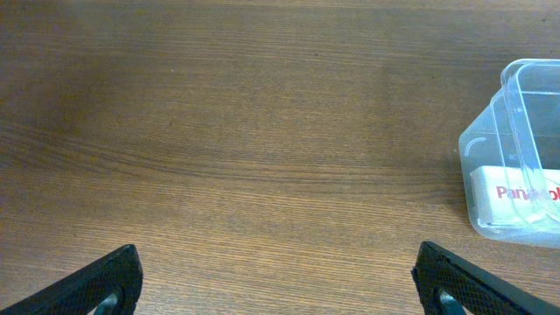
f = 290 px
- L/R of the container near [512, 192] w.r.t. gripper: Right.
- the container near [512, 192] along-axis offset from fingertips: 139 mm.
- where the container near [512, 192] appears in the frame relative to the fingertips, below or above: Above.
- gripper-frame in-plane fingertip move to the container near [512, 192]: 205 mm right; 64 mm down.
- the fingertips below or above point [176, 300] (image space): Above.
